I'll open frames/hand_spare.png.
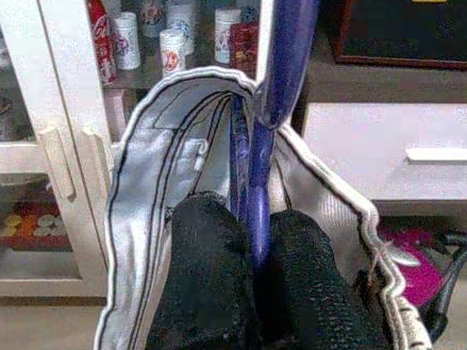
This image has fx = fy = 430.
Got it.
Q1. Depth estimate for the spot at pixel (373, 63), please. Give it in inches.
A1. Around 28.6 in

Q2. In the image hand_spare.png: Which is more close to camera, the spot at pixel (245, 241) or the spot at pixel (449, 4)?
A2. The spot at pixel (245, 241)

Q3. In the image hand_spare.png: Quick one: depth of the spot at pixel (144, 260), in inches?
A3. Around 6.2 in

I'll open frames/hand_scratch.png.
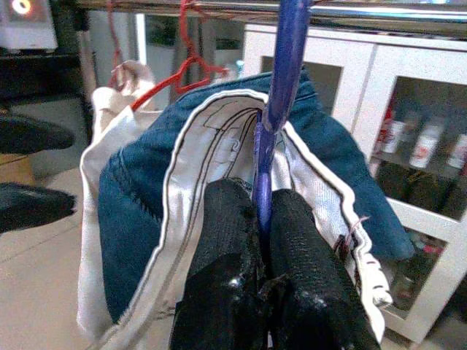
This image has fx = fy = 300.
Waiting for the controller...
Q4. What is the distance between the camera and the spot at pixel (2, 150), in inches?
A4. Around 7.9 in

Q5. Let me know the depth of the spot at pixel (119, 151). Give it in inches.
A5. Around 8.9 in

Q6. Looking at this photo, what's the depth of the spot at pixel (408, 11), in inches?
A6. Around 8.5 in

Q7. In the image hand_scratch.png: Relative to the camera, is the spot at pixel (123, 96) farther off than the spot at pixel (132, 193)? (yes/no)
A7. Yes

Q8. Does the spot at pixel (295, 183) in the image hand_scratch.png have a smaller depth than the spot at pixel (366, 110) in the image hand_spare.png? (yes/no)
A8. Yes

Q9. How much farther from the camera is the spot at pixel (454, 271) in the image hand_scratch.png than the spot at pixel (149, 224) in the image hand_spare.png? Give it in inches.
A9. 25.2 in

